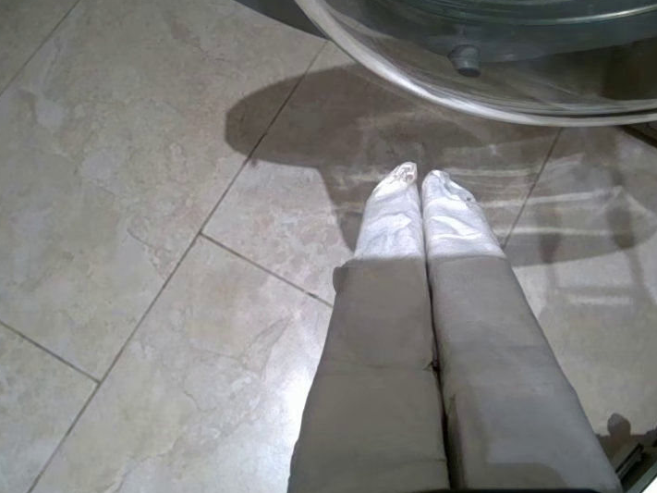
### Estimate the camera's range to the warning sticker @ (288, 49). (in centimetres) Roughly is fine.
No warning sticker in view.

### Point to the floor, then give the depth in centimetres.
(48, 215), 78 centimeters

